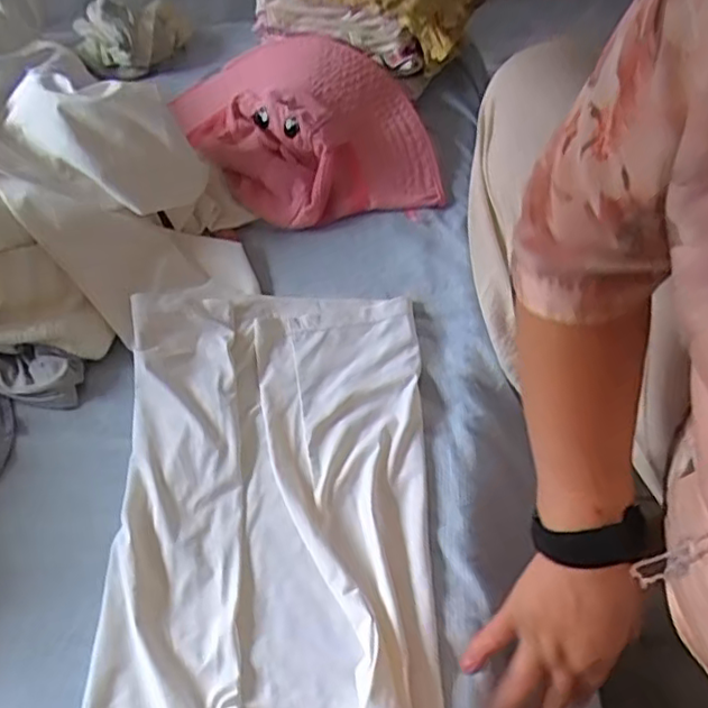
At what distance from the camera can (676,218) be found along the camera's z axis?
0.237 meters

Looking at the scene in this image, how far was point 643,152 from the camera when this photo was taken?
0.288 m

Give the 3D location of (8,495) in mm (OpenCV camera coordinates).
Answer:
(-291, 119, 581)

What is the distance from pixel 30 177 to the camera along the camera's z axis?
2.025 ft

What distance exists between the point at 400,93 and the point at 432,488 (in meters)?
0.443

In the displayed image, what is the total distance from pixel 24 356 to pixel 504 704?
495 mm

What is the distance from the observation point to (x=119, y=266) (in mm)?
606

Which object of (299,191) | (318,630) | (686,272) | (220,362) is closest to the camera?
(686,272)

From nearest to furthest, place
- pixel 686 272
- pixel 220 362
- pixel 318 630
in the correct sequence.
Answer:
pixel 686 272 < pixel 318 630 < pixel 220 362

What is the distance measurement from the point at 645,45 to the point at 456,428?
1.211 ft

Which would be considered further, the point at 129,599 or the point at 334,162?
the point at 334,162

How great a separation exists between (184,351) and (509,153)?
0.325 metres

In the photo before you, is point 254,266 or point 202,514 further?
point 254,266

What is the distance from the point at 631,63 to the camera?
290 millimetres

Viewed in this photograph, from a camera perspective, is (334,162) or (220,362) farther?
(334,162)

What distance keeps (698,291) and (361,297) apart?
44.8 centimetres

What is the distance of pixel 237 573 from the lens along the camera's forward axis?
541 millimetres

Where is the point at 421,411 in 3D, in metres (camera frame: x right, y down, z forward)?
(0.058, 0.049, 0.605)

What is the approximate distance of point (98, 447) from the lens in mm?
608

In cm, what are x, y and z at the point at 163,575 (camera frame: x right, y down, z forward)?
(-14.9, 17.3, 54.0)

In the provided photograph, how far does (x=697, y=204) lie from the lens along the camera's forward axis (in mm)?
232

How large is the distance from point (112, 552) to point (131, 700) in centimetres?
11.1

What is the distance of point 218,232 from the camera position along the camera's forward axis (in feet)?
2.312
